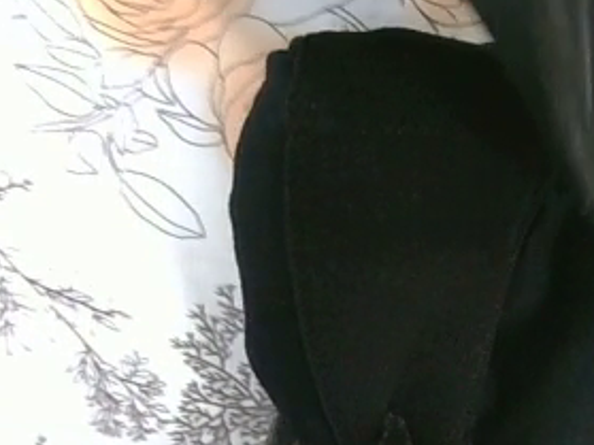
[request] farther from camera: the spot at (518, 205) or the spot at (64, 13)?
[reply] The spot at (64, 13).
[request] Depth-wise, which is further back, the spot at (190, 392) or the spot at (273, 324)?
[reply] The spot at (190, 392).
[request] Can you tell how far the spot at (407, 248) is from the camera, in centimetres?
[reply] Approx. 12.5 centimeters.
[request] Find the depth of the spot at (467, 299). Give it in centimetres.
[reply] Approx. 12.8 centimeters.
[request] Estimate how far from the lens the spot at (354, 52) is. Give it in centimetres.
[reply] Approx. 12.7 centimeters.
